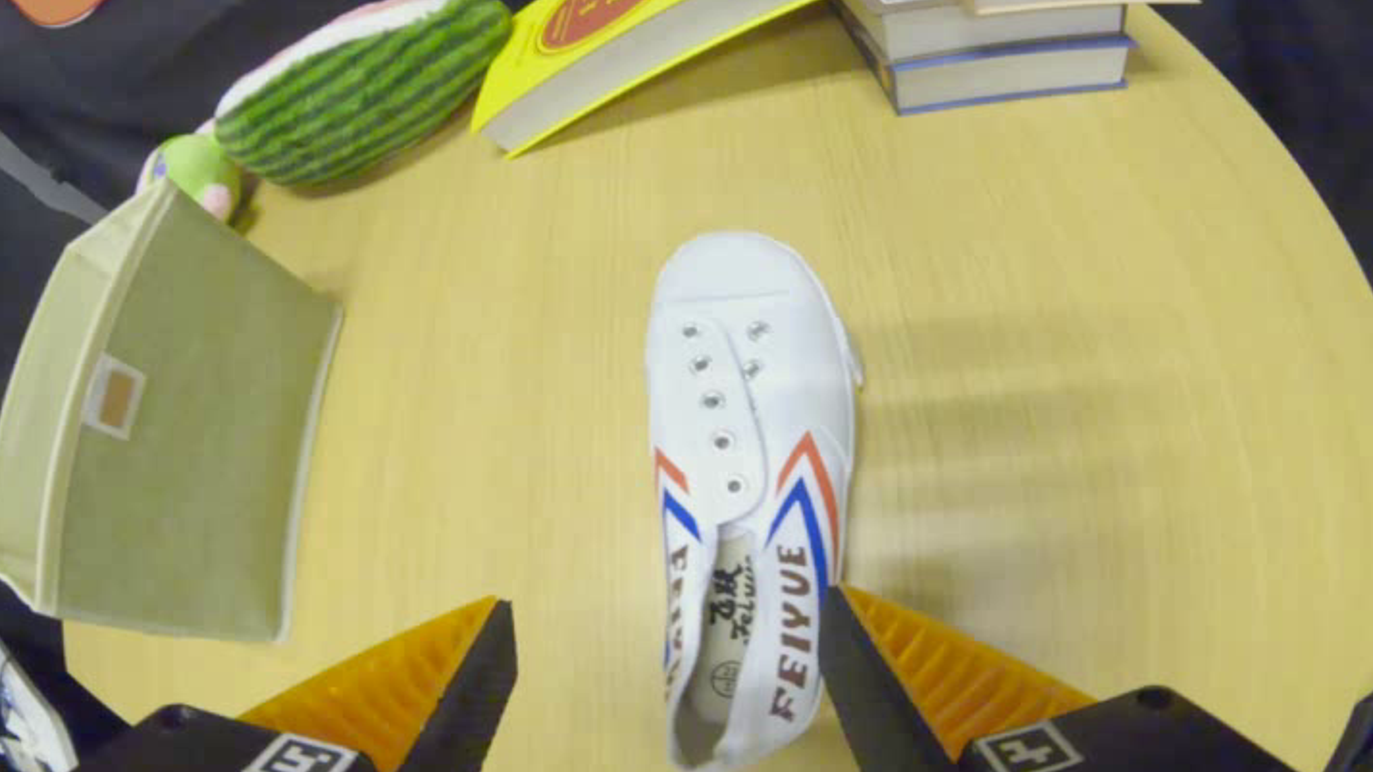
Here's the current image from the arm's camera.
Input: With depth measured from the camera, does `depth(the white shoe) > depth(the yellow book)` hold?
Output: no
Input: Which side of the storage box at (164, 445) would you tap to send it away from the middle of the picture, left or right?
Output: right
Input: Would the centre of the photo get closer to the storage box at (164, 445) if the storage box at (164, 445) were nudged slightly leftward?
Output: no
